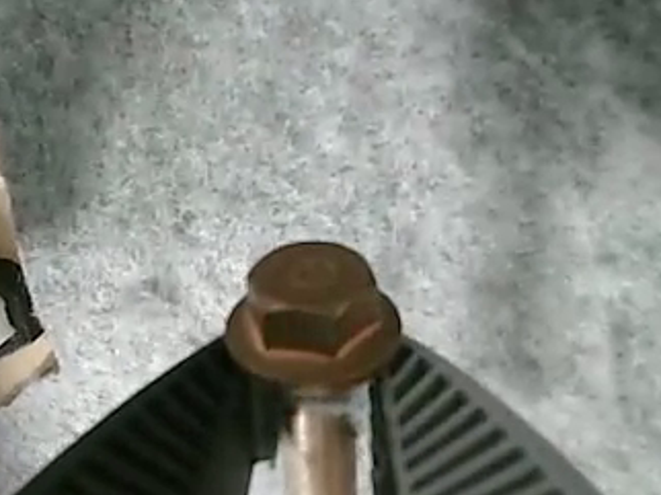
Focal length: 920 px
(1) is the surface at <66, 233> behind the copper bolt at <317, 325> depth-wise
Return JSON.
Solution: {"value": true}
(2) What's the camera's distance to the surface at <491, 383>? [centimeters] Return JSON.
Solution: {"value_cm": 16.1}
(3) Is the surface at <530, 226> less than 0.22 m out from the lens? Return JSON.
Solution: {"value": true}
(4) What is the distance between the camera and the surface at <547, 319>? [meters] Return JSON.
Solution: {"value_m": 0.150}
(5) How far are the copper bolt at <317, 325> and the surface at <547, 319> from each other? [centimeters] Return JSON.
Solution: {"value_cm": 5.2}
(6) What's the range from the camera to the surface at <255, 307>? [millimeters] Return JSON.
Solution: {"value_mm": 116}
